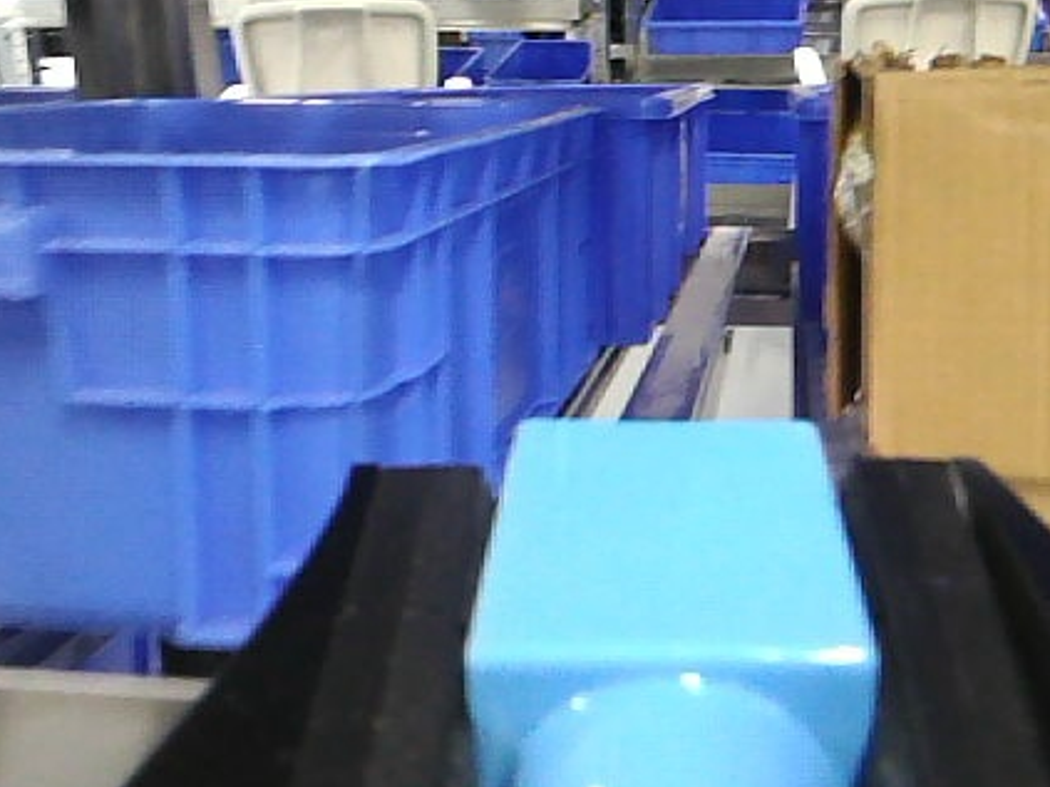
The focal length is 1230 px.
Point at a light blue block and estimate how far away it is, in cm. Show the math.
Location: (673, 656)
Edges: (470, 638), (872, 638)
Size in the image = 872 - 470 = 402 px
Real size ≈ 2.8 cm
Distance = focal length * real size / size in the image = 1230 * 2.8 / 402 = 8.6 cm
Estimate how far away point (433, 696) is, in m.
0.08
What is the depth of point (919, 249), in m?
0.44
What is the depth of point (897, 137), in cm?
43.6
